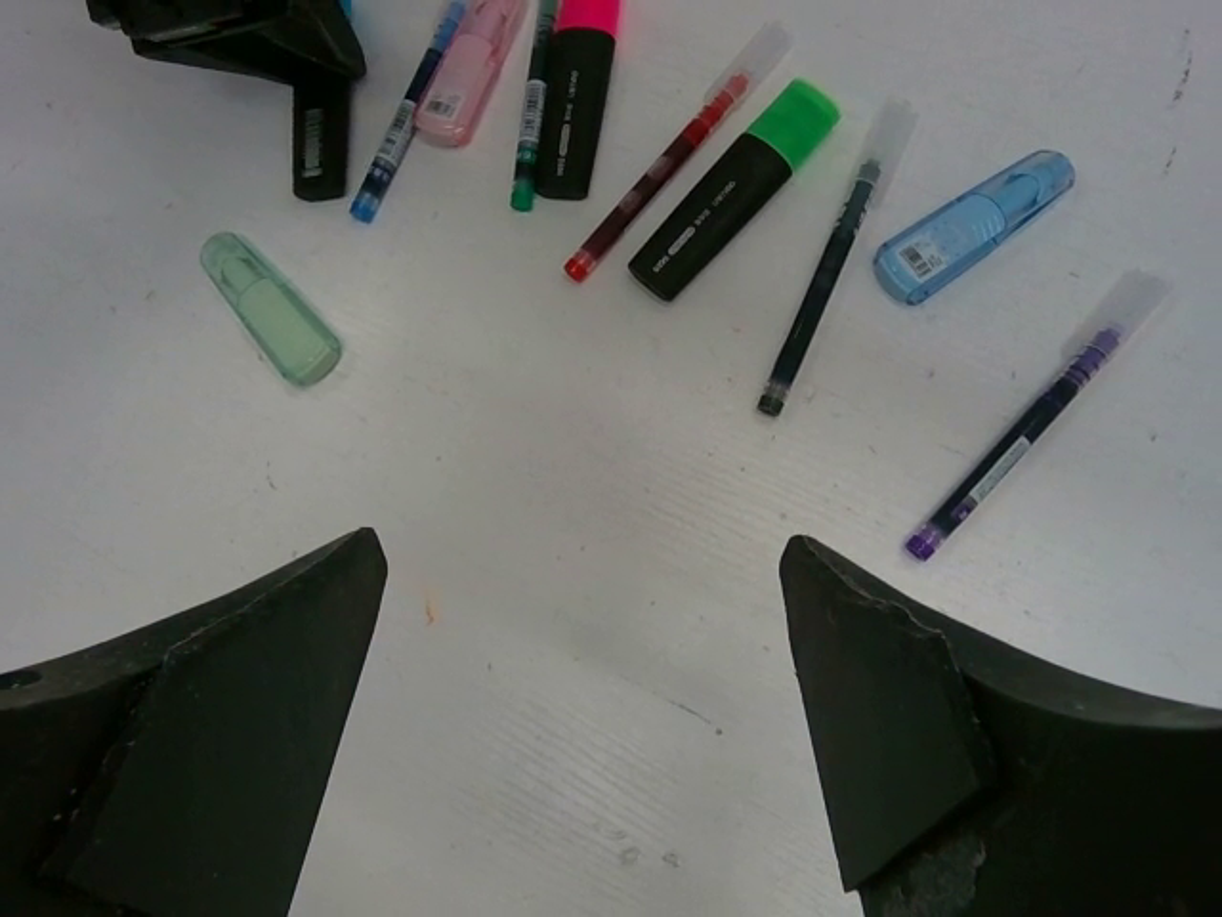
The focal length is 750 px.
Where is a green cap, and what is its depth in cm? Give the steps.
Pixel: (804, 115)
Edges: (773, 102), (820, 142)
Size in pixels = sqrt((820 - 773)**2 + (142 - 102)**2) = 62 px
Actual size ~ 2.5 cm
Distance from the camera = focal length * actual size / size in pixels = 750 * 2.5 / 62 = 30.2 cm
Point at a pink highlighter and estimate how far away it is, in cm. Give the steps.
Pixel: (447, 115)
Edges: (446, 57), (495, 79)
Size in pixels = sqrt((495 - 446)**2 + (79 - 57)**2) = 54 px
Actual size ~ 2.4 cm
Distance from the camera = focal length * actual size / size in pixels = 750 * 2.4 / 54 = 33.3 cm
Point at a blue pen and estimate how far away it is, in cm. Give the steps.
Pixel: (965, 230)
Edges: (883, 286), (1068, 162)
Size in pixels = sqrt((1068 - 883)**2 + (286 - 162)**2) = 223 px
Actual size ~ 8.6 cm
Distance from the camera = focal length * actual size / size in pixels = 750 * 8.6 / 223 = 28.9 cm
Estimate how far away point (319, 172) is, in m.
0.331
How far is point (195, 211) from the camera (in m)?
0.348
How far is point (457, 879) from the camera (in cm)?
27.7
